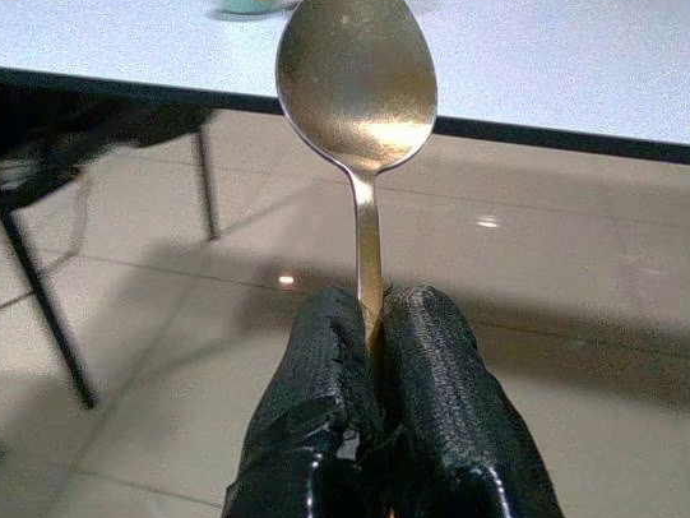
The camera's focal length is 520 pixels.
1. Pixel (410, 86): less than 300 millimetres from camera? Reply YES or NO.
YES.
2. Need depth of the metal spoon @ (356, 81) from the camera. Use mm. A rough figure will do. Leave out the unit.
125
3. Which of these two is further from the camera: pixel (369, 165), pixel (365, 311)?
pixel (369, 165)
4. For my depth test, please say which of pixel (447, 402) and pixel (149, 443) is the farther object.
pixel (149, 443)
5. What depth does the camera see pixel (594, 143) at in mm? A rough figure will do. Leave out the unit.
360
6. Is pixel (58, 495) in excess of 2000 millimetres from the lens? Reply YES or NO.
NO.
